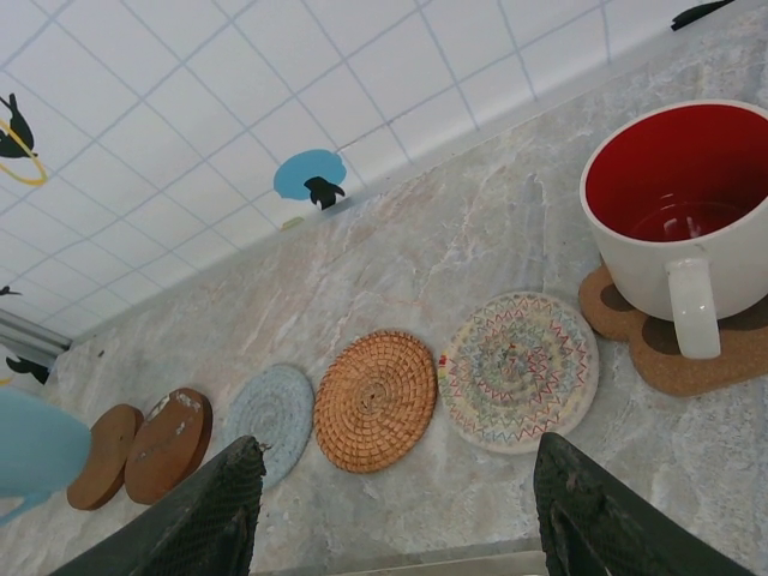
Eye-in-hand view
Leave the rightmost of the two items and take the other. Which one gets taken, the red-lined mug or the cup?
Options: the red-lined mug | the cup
the cup
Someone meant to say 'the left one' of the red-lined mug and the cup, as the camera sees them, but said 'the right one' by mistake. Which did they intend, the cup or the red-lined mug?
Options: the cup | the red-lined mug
the cup
